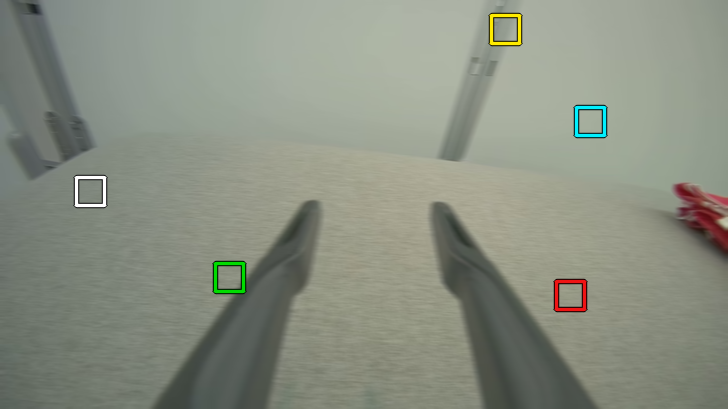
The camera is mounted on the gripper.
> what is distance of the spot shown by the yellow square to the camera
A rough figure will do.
609 mm
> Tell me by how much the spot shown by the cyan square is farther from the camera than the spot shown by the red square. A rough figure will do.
484 mm
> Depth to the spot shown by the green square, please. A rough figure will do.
209 mm
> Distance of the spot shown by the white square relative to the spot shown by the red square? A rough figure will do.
477 mm
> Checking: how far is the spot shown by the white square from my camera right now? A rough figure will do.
275 mm
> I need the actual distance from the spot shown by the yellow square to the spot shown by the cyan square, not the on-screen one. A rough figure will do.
356 mm
